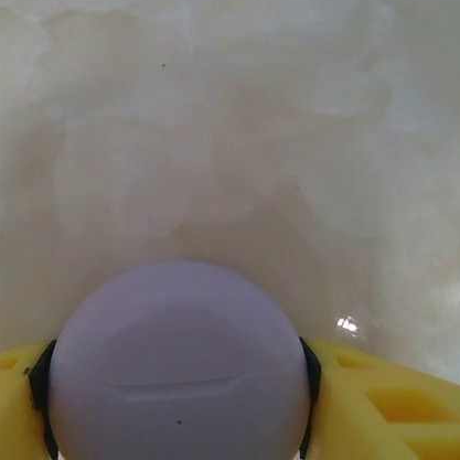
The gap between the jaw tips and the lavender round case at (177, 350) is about 2.1 centimeters.
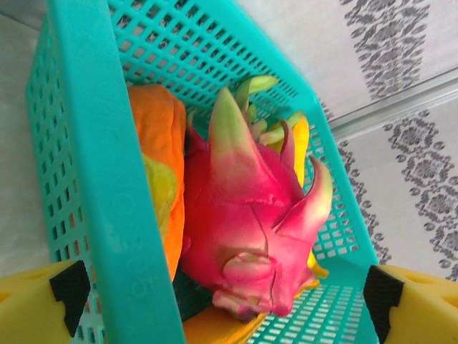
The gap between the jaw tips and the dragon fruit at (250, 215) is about 7.2 centimeters.
